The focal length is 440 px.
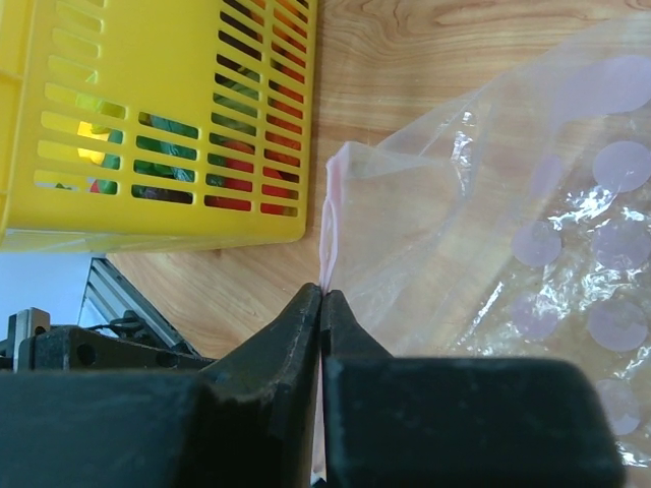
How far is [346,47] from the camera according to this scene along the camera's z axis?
38.1 cm

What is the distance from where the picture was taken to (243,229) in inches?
12.83

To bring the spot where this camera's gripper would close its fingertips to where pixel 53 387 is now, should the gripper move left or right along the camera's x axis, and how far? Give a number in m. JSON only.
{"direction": "left", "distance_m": 0.020}

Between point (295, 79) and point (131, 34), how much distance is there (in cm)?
15.1

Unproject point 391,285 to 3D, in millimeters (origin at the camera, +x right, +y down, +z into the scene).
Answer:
(48, 30, 315)

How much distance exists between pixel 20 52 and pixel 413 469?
0.264 metres

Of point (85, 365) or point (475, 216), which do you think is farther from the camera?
point (475, 216)

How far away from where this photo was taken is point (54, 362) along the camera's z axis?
146 mm

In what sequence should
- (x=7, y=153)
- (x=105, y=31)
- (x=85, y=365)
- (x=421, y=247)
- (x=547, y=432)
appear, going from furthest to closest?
(x=421, y=247) > (x=105, y=31) > (x=7, y=153) > (x=85, y=365) > (x=547, y=432)

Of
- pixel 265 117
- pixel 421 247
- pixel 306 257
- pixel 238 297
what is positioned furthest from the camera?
pixel 238 297

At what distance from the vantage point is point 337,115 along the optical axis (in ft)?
1.243

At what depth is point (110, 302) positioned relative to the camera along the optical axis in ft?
2.294

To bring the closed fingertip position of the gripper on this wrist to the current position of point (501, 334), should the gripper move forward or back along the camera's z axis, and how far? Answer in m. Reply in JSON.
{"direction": "forward", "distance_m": 0.104}

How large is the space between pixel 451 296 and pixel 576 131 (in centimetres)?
12.1

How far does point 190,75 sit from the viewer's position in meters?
0.293

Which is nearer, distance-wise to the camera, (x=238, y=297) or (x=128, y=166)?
(x=128, y=166)

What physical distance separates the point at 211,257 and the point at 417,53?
31.0cm

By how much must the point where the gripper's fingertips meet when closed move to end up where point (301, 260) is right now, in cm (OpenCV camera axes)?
(-2.0, -0.2, 24.1)

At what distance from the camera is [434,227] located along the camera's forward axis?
0.968 feet

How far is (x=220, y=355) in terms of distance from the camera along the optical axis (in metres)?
0.465

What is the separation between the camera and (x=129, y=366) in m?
0.163

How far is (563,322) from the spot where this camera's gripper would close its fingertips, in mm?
154

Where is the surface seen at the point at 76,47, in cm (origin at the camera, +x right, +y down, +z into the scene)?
(-13.5, -10.7, 23.8)

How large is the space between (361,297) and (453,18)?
0.696 ft

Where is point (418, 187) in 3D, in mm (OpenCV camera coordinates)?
(66, -40, 308)

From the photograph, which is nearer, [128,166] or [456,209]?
[128,166]
